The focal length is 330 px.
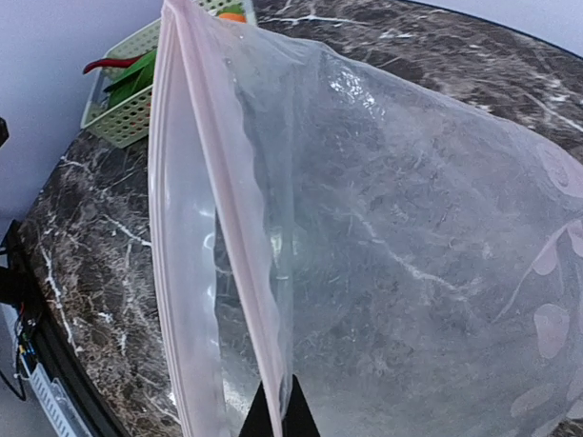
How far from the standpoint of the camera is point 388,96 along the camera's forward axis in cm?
34.5

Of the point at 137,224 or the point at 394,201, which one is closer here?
the point at 394,201

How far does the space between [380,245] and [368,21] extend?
0.34m

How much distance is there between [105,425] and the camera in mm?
300

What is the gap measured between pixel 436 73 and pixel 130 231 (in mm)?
436

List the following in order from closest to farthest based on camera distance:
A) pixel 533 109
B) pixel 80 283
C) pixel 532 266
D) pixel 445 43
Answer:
pixel 532 266
pixel 533 109
pixel 445 43
pixel 80 283

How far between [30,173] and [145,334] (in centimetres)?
50.4

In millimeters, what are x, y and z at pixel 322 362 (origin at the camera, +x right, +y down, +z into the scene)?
(28, 125, 265)

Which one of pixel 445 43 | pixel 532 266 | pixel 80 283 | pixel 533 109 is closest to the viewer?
pixel 532 266

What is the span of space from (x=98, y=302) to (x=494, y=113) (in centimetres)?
53.5

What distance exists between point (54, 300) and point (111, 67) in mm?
404

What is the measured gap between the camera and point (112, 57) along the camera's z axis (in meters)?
0.50

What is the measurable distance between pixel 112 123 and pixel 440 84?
1.454 feet

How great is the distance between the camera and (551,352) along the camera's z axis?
203mm

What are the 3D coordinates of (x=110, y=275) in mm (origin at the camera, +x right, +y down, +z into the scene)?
(-237, 75, 381)

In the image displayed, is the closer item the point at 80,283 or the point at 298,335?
the point at 298,335

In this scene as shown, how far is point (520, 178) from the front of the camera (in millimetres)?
266

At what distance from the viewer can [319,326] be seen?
0.907ft

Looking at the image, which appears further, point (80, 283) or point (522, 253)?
point (80, 283)

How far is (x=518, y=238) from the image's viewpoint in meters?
0.25

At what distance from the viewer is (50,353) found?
0.37 meters

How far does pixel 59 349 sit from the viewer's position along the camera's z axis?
36.5cm

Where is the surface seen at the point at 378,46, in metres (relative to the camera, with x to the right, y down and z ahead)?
(0.118, -0.230, 0.386)
